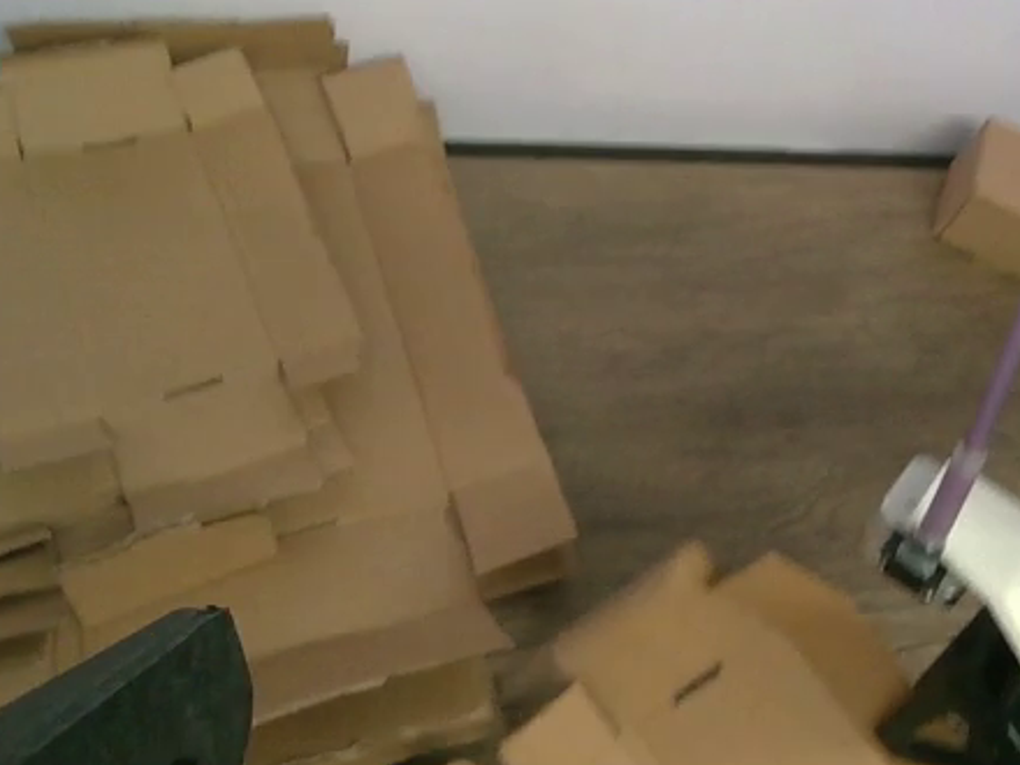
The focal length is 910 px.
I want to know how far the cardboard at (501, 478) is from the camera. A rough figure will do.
The depth is 51 cm.
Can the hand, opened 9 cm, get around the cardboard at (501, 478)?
yes
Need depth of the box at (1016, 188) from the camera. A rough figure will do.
75 cm.
